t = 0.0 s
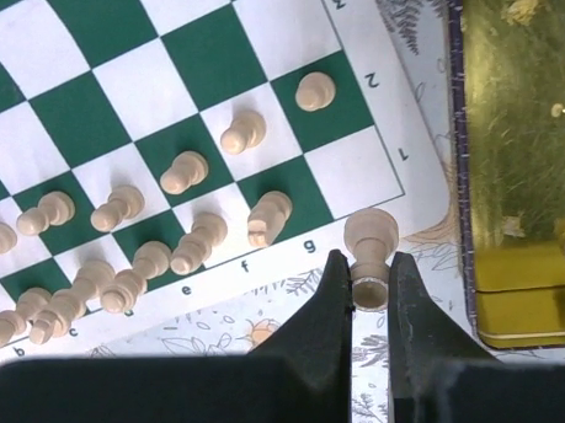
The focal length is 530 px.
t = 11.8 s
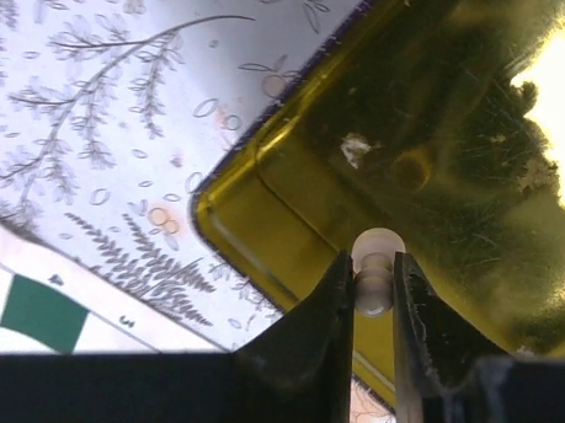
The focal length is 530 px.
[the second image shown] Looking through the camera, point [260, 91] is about 0.195 m away.
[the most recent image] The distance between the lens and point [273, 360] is 0.076 m.
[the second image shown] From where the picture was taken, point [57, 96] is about 0.225 m away.
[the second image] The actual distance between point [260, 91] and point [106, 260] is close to 0.110 m.
